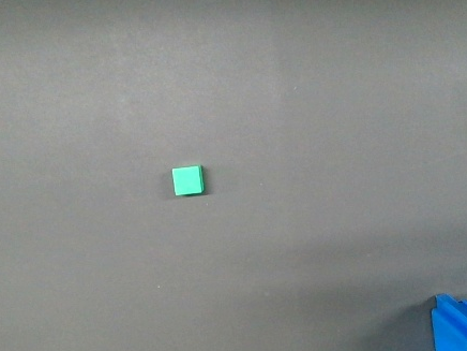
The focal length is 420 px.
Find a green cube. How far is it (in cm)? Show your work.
Position in the image: (189, 183)
Edge pixels: (173, 182), (203, 178)
Size in pixels = sqrt((203 - 173)**2 + (182 - 178)**2) = 30 px
Actual size ~ 4.0 cm
Depth = focal length * actual size / size in pixels = 420 * 4.0 / 30 = 56.0 cm
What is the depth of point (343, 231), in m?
0.588
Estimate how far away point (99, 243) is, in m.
0.600
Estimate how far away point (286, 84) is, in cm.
55.0
